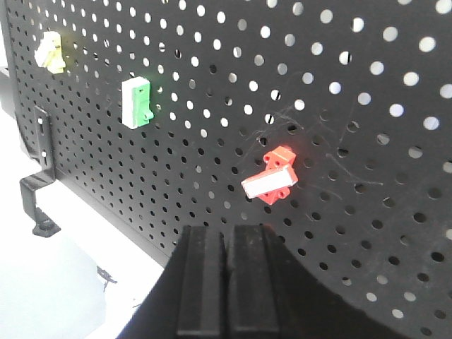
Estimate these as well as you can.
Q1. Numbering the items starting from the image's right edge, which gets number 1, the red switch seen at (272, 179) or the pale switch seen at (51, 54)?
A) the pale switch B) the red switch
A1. B

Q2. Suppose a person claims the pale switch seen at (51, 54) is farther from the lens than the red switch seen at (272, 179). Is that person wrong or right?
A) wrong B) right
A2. B

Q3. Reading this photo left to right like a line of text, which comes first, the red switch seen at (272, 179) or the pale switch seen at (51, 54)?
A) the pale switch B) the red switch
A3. A

